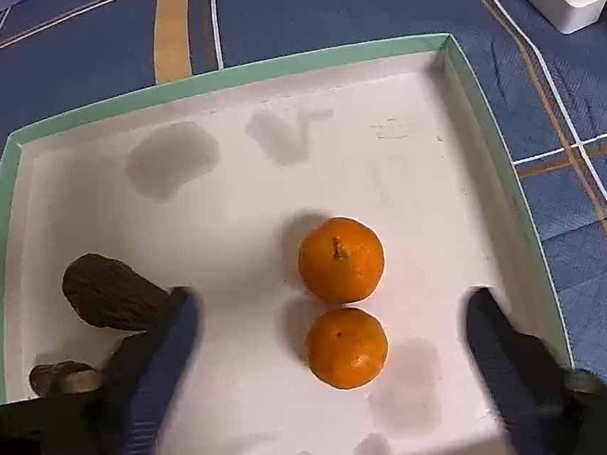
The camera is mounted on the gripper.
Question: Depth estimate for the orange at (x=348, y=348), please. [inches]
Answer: Its depth is about 6.7 inches.

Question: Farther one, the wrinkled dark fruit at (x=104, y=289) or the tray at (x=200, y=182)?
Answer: The tray is more distant.

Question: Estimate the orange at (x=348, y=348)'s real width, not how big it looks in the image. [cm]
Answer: My estimate is 3.4 centimetres.

